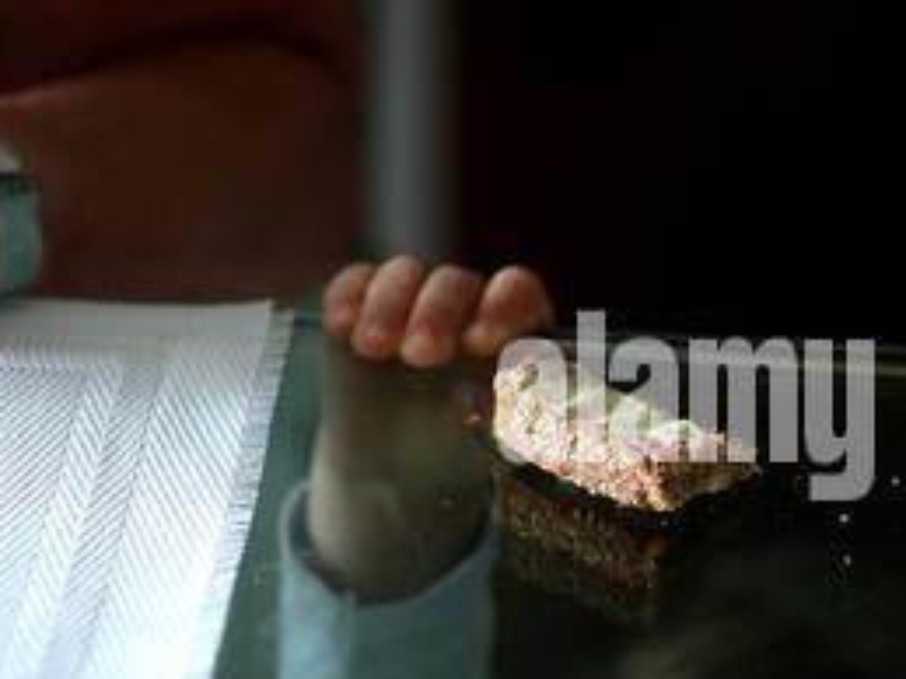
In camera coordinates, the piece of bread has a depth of 0.771 m.
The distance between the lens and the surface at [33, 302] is 0.825 m.
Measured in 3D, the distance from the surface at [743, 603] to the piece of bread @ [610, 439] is 0.070 m.
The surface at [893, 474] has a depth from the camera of 0.778 m.
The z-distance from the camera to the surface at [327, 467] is 0.757 m.
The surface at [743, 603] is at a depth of 0.722 m.
